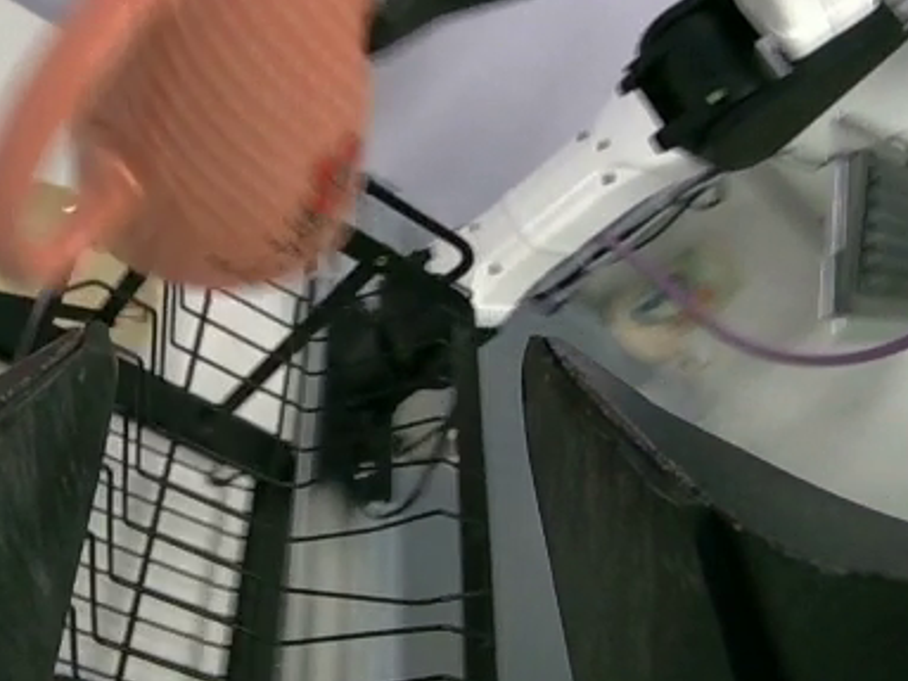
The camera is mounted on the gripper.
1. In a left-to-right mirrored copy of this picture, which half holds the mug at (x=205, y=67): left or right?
Right.
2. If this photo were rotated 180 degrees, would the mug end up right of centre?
Yes.
